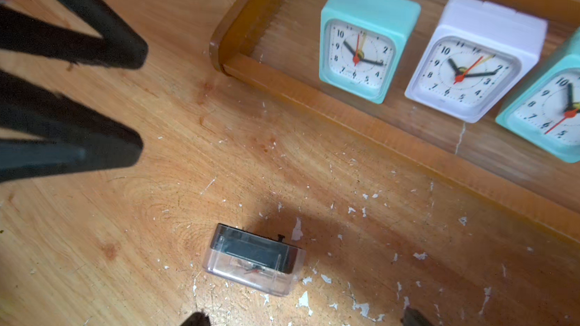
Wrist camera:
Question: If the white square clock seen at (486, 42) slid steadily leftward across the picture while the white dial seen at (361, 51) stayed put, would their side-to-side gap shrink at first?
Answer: yes

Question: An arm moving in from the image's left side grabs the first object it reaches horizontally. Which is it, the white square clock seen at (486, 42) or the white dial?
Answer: the white dial

